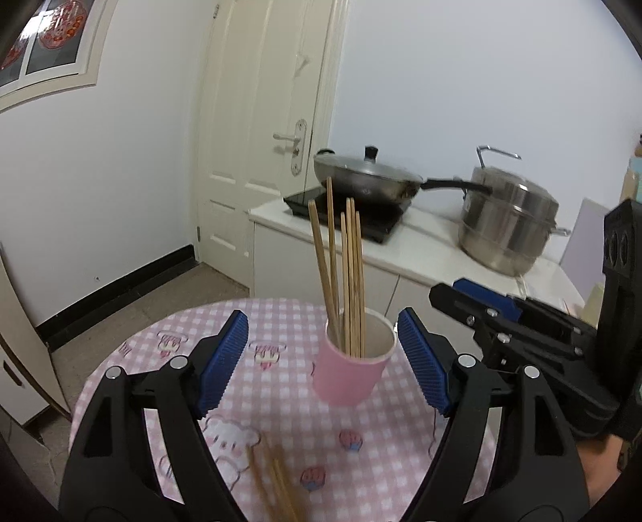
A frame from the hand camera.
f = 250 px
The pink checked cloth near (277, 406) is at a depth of 25.2 cm.
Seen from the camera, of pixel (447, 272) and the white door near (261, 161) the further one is the white door near (261, 161).
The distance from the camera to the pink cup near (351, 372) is 22.3 cm.
